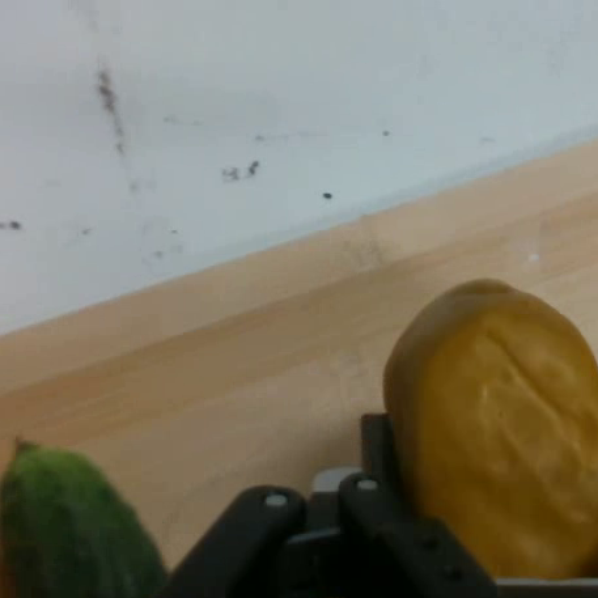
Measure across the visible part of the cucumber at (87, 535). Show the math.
Real size ≈ 4.1 cm
Endpoints: (0, 535), (147, 535)
Size in pixels = 147 − 0 = 147 px
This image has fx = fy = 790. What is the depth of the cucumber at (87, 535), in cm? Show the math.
Depth = focal length × real size / size in pixels = 790 × 4.1 / 147 = 22.0 cm
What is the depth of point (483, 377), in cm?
14.0
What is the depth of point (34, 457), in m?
0.233
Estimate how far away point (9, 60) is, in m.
0.315
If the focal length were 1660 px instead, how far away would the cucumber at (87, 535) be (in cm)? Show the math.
Depth = focal length × real size / size in pixels = 1660 × 4.1 / 147 = 46.3 cm
